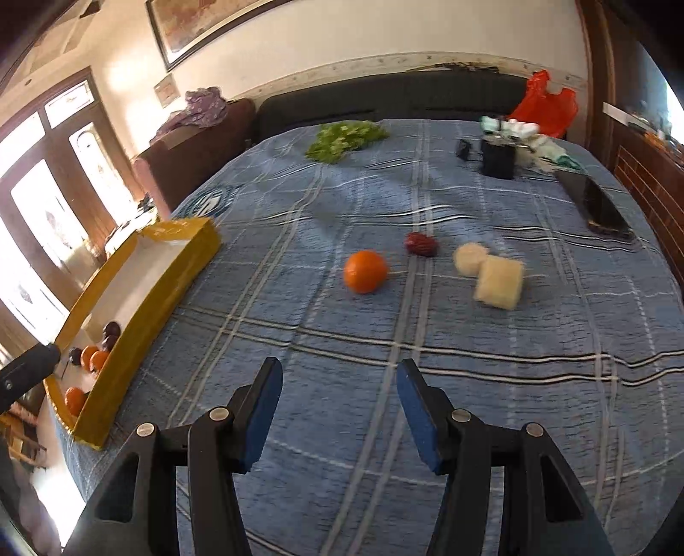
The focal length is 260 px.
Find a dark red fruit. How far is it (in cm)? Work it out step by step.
Location: (421, 245)
Opposite edges: (404, 240), (438, 248)
Size in the image = √((438 - 404)² + (248 - 240)²) = 35 px
True size ≈ 3.1 cm
Depth = focal length · true size / size in the image = 260 · 3.1 / 35 = 23.0 cm
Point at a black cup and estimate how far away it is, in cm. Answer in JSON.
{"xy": [498, 158], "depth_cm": 26.7}
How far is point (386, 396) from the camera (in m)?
0.154
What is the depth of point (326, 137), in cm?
47.1
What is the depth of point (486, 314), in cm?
17.3
